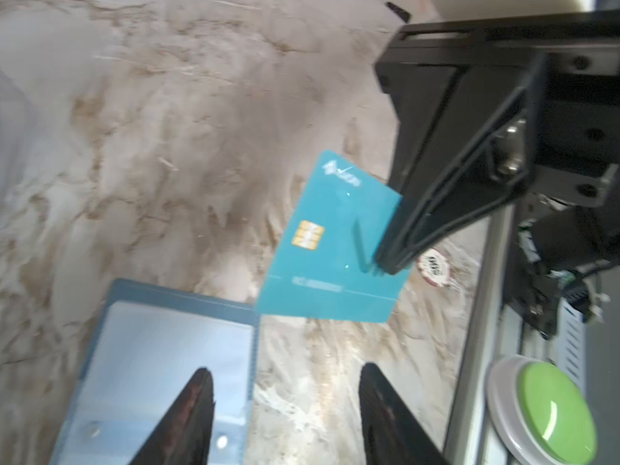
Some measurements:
L/R offset to the teal credit card at 327,248 from the tips? Answer: Right by 0.016 meters
If the gripper moves 0.2 meters in the direction it points, is it still short of the slate-blue card holder at 164,350, or not? Yes or no? Answer: No
in gripper-cam coordinates, is the teal credit card at 327,248 an up move or a down move? Answer: Up
please estimate depth for the teal credit card at 327,248 Answer: 0.112 meters
Does the end effector need a leftward or rightward shift to align with the slate-blue card holder at 164,350? Answer: Left
